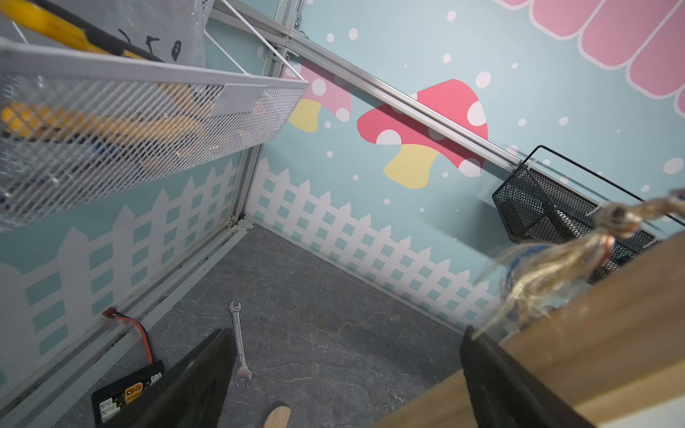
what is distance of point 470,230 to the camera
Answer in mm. ~594 millimetres
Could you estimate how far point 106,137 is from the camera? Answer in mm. ~114 millimetres
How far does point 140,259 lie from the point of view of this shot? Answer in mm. ~397 millimetres
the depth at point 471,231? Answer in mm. ~594 millimetres
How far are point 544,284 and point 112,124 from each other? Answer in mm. ~192 millimetres
